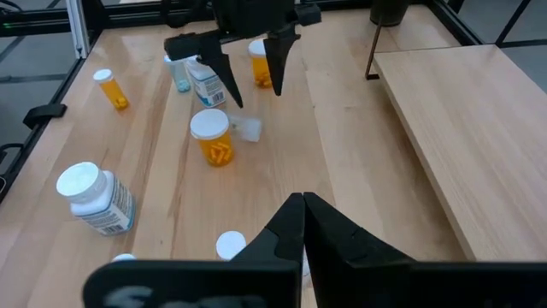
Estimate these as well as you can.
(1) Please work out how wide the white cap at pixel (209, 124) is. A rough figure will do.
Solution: Around 2 in, I'd say.
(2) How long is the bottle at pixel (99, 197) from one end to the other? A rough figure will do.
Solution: About 4 in.
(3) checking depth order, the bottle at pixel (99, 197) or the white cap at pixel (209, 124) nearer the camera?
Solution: It's the bottle.
